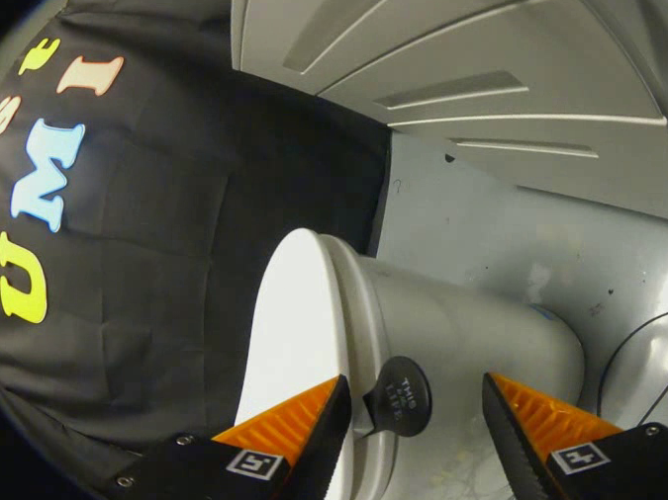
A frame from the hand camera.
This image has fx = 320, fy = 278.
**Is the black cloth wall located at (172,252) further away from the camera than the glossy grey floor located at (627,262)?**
yes

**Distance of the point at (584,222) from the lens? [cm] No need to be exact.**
around 44 cm

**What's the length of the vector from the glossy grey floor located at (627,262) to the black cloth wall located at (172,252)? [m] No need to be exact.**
around 1.10 m

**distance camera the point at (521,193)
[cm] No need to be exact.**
around 58 cm

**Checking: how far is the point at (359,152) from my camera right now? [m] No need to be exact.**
around 1.17 m

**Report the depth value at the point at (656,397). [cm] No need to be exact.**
around 22 cm

